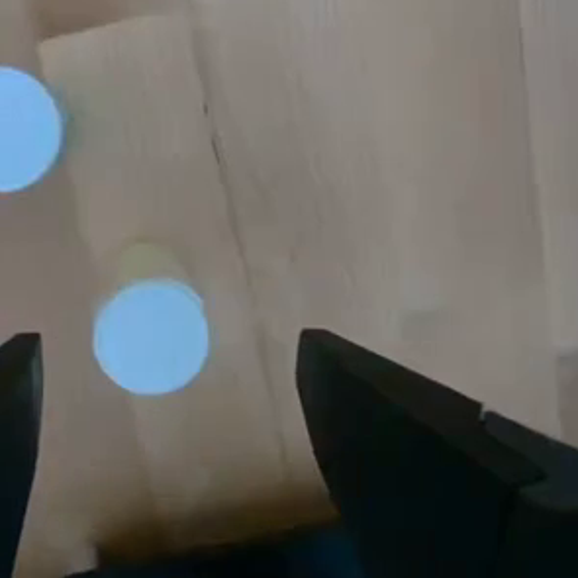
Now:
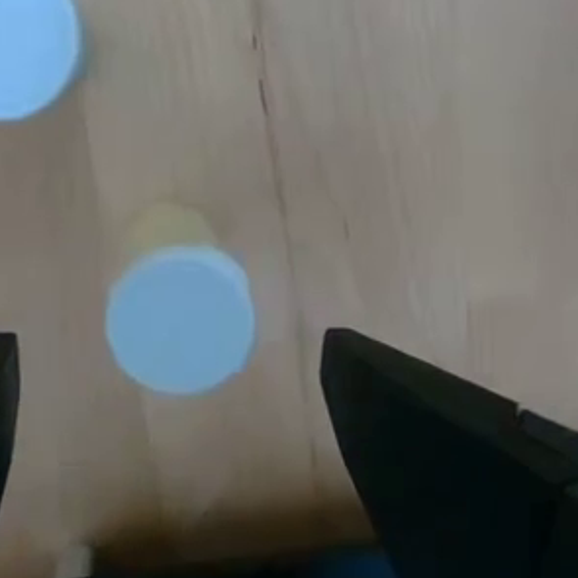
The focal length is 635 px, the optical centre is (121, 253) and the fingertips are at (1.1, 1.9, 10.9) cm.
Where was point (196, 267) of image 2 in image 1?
[162, 292]
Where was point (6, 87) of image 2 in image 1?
[8, 166]
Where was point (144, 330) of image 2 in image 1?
[125, 341]
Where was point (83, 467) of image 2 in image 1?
[85, 468]
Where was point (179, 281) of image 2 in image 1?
[149, 303]
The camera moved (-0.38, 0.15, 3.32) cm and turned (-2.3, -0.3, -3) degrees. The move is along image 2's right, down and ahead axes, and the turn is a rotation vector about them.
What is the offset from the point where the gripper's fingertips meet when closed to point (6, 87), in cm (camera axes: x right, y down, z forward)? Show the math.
Match in image 1: (8, 166)
Lens distortion: small
Without the rotation = (8, 166) rotated by (2.3, 0.3, 3) degrees = (16, 134)
Shift in y = 134 - 87 = 47 px
Pixels from centre = 134 - 253 = -119 px
Depth = (focal length · move down - pixels from centre · move ahead) / shift = (635 · 0.15 - (-119) · 3.32) / 47 = (95.25 - (-395.08)) / 47 = 490.33 / 47 = 10.4 cm
Right of the camera = (x - centre x) · depth / focal length = (6 - 121) · 10.4 / 635 = -1.9 cm
Down from the camera = (y - centre y) · depth / focal length = (87 - 253) · 10.4 / 635 = -2.7 cm
From the fingertips = (right, down, depth) - fingertips = (-1.9, -2.7, 10.4) - (1.1, 1.9, 10.9) = (-3.0, -4.6, -0.5) cm
Would the fingertips close on that exact spot? no
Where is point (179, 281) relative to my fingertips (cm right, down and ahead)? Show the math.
Match in image 1: (149, 303)
Lens distortion: small
Without the rotation = (149, 303) rotated by (2.3, 0.3, 3) degrees = (150, 279)
Shift in x = 150 - 179 = -29 px
Pixels from centre = 150 - 121 = 29 px
Depth = (focal length · move right - pixels from centre · move ahead) / shift = (635 · (-0.38) - 29 · 3.32) / (-29) = (-241.3 - 96.28) / (-29) = -337.58 / (-29) = 11.6 cm
Right of the camera = (x - centre x) · depth / focal length = (179 - 121) · 11.6 / 635 = 1.1 cm
Down from the camera = (y - centre y) · depth / focal length = (281 - 253) · 11.6 / 635 = 0.5 cm
From the fingertips = (right, down, depth) - fingertips = (1.1, 0.5, 11.6) - (1.1, 1.9, 10.9) = (0.0, -1.4, 0.7) cm
Would the fingertips close on that exact spot? maybe
